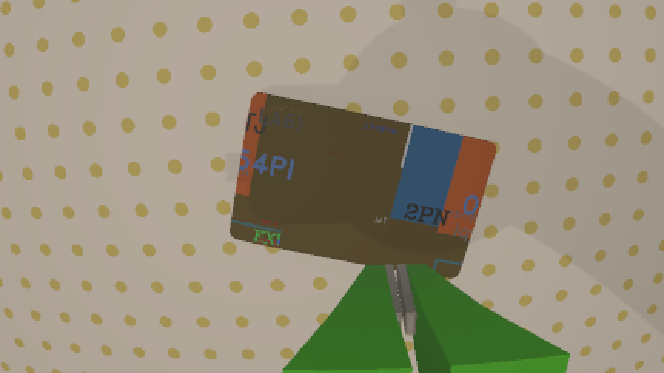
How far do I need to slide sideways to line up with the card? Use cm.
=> Left: 0.8 cm.
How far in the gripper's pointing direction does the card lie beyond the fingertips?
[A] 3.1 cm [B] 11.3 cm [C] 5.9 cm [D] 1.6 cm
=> [C]
